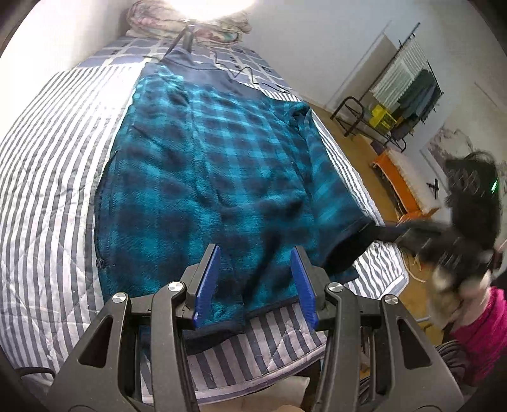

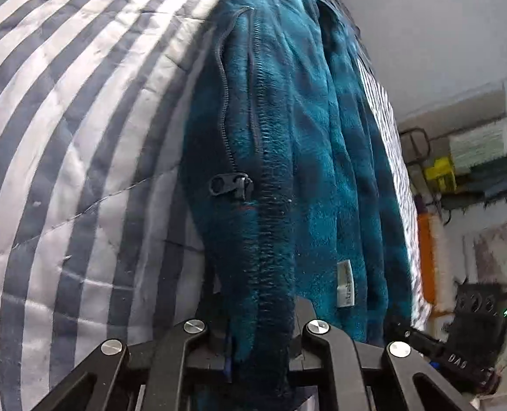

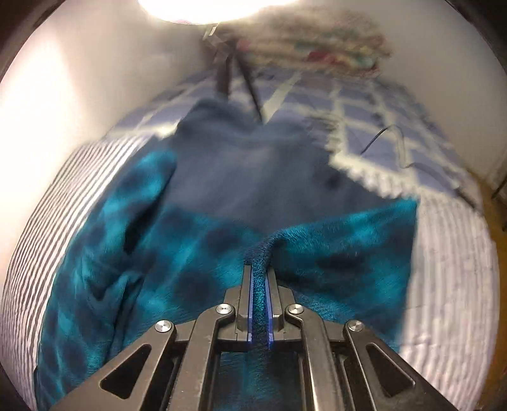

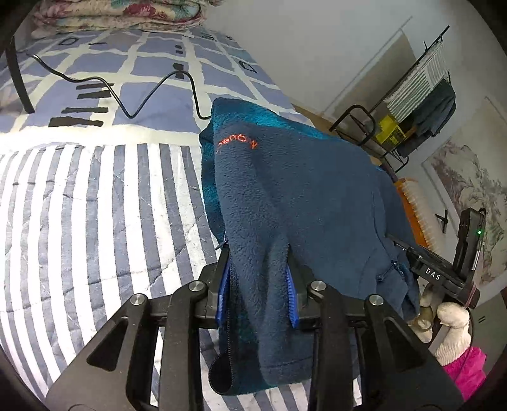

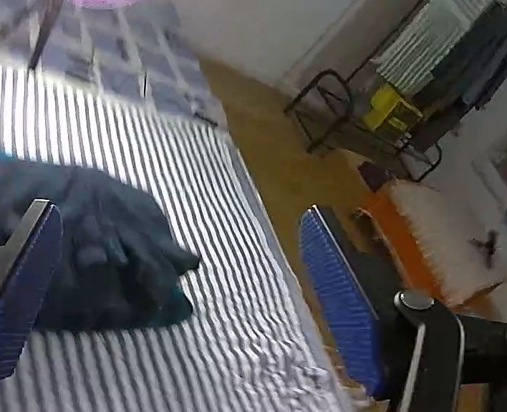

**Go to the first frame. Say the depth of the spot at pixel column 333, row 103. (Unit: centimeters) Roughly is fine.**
It's roughly 211 cm from the lens.

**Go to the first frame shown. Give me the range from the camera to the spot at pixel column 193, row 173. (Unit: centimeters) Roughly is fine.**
27 cm.

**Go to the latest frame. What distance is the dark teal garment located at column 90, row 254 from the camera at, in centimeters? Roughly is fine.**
Its depth is about 49 cm.

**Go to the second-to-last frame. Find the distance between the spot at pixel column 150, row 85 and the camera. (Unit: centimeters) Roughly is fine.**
The spot at pixel column 150, row 85 sits about 24 cm away.

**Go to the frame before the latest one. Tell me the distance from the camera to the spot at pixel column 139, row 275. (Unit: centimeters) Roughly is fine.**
I'd say 12 cm.

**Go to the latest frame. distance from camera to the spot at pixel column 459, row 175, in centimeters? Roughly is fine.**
360 cm from the camera.

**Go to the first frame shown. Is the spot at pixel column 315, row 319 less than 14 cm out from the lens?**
Yes.

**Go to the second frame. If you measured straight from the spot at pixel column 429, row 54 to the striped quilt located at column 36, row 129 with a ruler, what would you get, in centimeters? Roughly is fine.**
Looks like 228 cm.

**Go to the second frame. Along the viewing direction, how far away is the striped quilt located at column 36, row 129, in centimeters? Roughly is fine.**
I'd estimate 9 cm.

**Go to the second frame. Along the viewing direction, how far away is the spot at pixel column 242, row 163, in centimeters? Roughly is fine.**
I'd say 10 cm.

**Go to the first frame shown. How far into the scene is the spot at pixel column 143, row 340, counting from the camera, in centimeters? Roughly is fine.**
Maybe 13 cm.

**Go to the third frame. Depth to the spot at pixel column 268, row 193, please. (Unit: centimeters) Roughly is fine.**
That's 19 cm.

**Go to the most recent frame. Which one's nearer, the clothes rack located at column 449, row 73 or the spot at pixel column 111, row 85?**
The spot at pixel column 111, row 85 is the nearer one.

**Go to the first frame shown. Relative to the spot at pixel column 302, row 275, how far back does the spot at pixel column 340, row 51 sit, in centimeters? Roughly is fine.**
It's 137 cm farther away.

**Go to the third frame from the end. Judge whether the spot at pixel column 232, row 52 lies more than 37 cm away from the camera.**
No.

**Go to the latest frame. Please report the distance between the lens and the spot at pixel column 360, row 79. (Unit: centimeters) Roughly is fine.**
Somewhere near 250 cm.

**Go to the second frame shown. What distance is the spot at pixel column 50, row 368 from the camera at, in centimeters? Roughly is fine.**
Depth: 7 cm.

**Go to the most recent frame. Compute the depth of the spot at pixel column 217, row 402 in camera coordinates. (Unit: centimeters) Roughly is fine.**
Roughly 62 cm.

